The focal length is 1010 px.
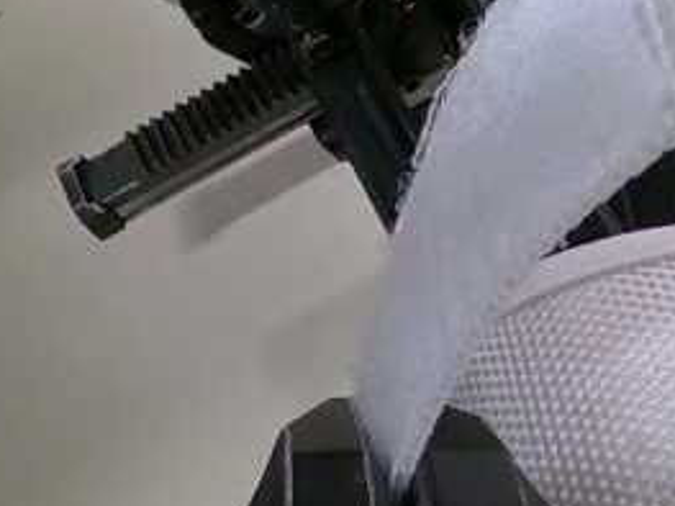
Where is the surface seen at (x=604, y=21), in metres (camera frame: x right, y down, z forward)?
(0.018, -0.015, 0.069)

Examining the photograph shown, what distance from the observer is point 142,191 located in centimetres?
15.9

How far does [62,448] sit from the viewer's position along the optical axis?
197 millimetres

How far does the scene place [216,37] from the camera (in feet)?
0.545

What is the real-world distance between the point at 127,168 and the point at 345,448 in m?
0.093

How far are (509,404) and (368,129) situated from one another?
4.7 cm

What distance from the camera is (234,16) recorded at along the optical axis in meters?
0.164

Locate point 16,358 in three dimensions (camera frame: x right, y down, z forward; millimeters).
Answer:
(-69, 23, 212)

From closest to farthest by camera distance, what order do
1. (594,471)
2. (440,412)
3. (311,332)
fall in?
(440,412)
(594,471)
(311,332)

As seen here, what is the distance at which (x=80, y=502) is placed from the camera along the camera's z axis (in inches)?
7.46

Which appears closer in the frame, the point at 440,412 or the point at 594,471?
the point at 440,412

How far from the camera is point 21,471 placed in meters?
0.197

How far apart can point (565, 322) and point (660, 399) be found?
16mm

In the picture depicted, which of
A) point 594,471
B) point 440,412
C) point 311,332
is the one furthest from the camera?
point 311,332

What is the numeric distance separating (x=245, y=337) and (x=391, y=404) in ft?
0.388

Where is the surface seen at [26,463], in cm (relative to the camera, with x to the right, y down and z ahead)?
(-6.3, 4.3, 19.8)

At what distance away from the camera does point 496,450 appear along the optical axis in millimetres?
78

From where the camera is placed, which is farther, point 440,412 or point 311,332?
point 311,332

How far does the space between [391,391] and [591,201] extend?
2.3 cm

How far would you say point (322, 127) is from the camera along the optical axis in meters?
0.163

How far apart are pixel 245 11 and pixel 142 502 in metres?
0.091

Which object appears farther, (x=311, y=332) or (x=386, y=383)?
(x=311, y=332)

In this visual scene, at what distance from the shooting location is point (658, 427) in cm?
10.2
